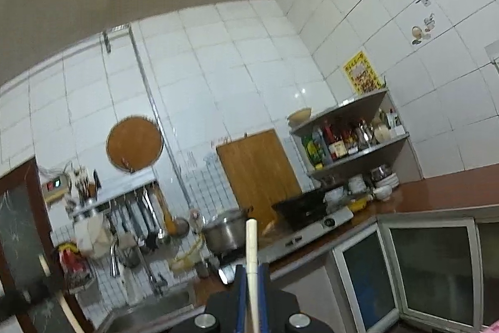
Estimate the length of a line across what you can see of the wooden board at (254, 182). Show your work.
Real size ≈ 43.0 cm
Opposite edges: (233, 192), (291, 165)
Apparent size = √((291 − 233)² + (192 − 165)²) = 64 px
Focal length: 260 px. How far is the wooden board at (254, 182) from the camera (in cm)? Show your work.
Distance from the camera = focal length × real size ÷ apparent size = 260 × 43.0 ÷ 64 = 174.7 cm
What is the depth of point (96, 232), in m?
1.221
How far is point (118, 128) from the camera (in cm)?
142.0
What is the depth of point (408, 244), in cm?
104.9
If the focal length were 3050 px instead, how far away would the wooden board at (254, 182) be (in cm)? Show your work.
Distance from the camera = focal length × real size ÷ apparent size = 3050 × 43.0 ÷ 64 = 2049.2 cm
